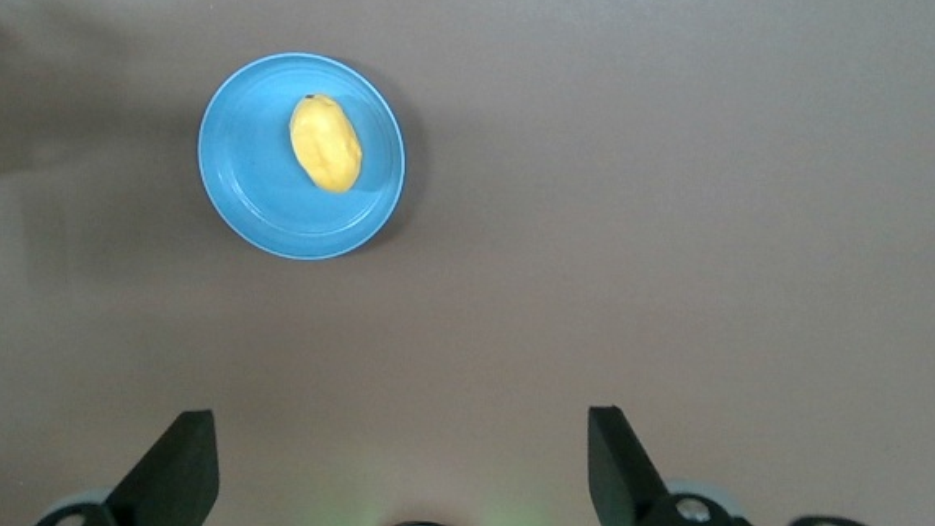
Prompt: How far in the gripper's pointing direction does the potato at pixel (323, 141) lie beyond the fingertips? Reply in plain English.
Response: Ignoring sideways offset, the potato at pixel (323, 141) is ahead of the fingertips along the gripper's axis by 0.39 m.

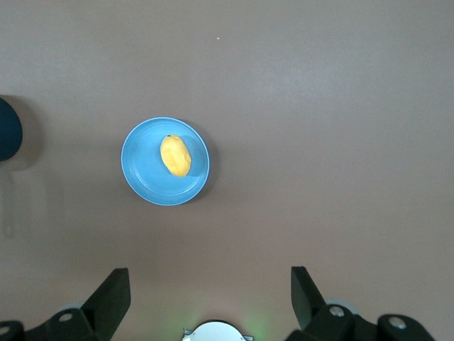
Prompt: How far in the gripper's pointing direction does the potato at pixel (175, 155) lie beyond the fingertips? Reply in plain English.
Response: Ignoring sideways offset, the potato at pixel (175, 155) is ahead of the fingertips along the gripper's axis by 0.40 m.

